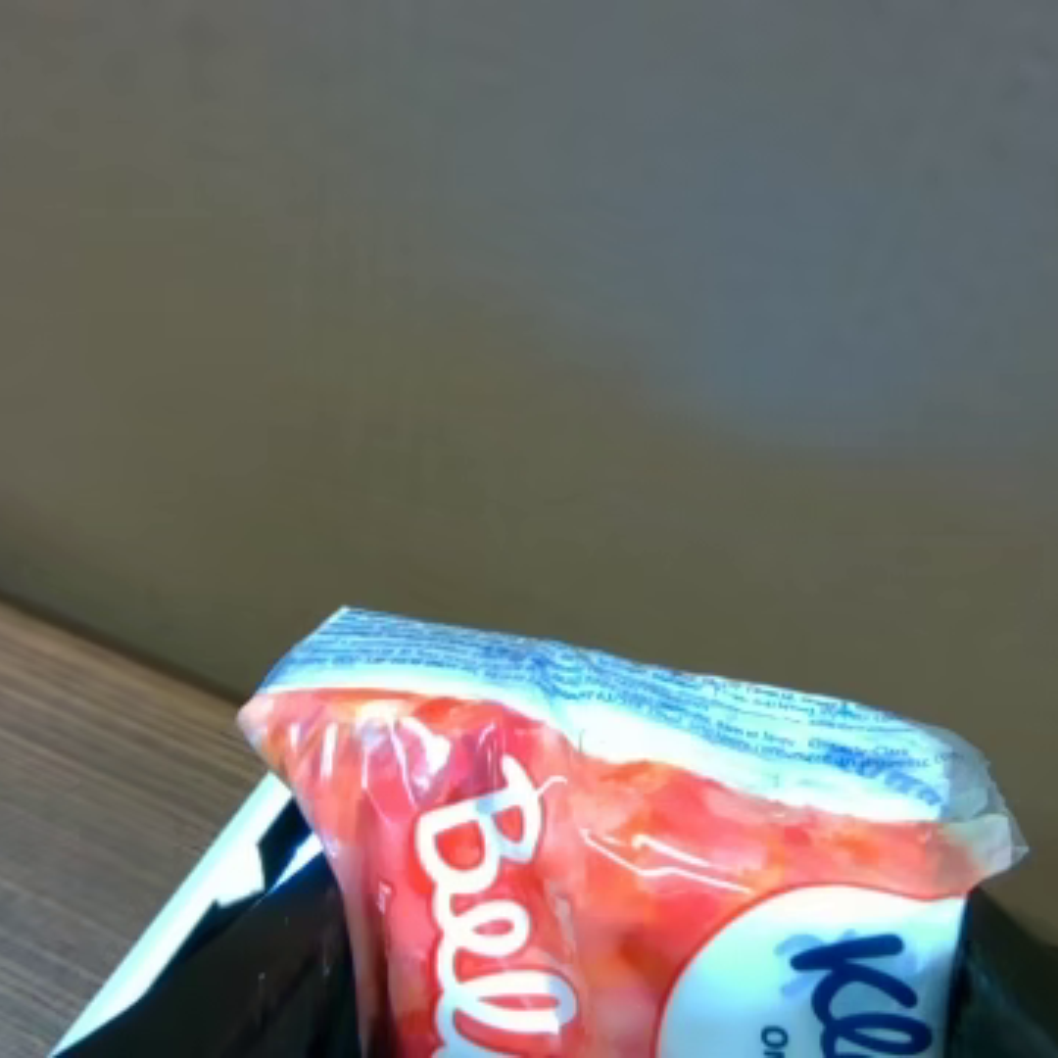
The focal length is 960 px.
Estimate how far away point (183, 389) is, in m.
0.221
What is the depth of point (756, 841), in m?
0.082
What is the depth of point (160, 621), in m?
0.271
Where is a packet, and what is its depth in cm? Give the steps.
Location: (659, 856)
Endpoints: (311, 822), (960, 931)
Apparent size = √((960 - 311)² + (931 - 822)²) = 658 px
Real size ≈ 5.6 cm
Depth = focal length · real size / apparent size = 960 · 5.6 / 658 = 8.2 cm
